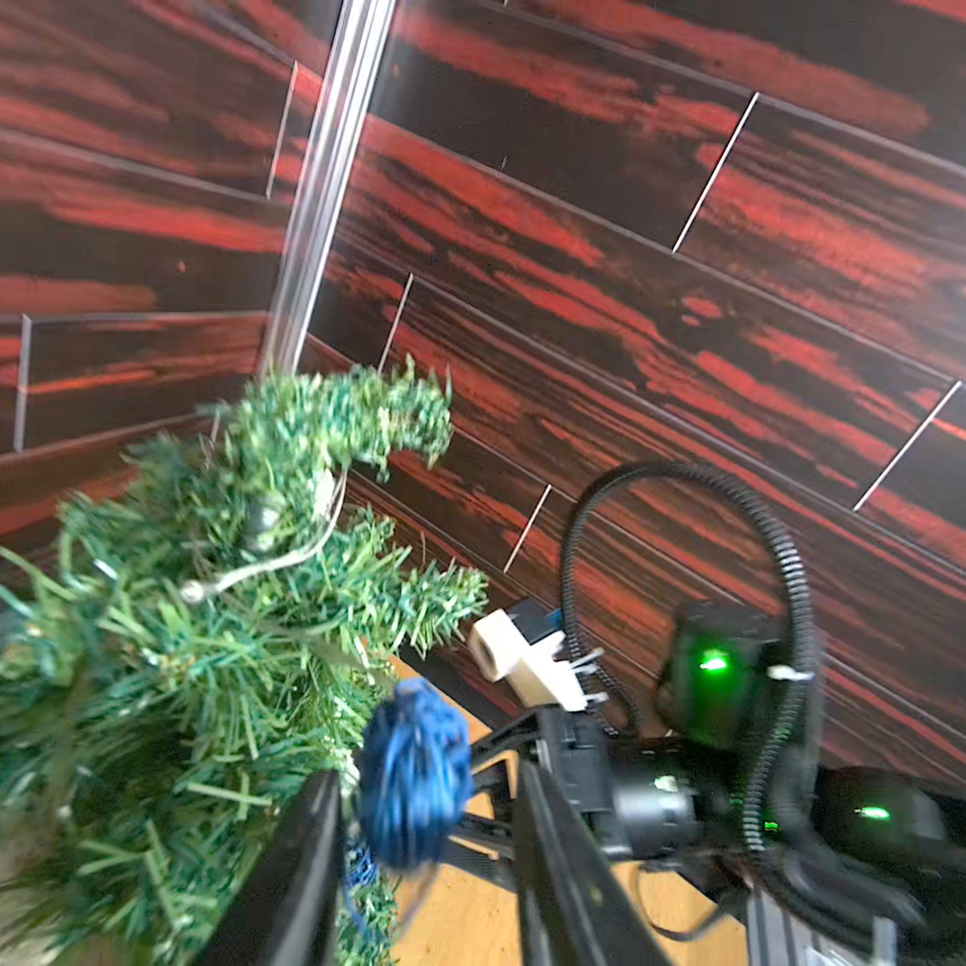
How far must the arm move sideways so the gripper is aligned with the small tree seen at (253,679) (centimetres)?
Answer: left by 5.1
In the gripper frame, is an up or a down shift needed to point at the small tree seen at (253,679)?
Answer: down
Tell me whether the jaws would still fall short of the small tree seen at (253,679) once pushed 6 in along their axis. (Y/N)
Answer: N.
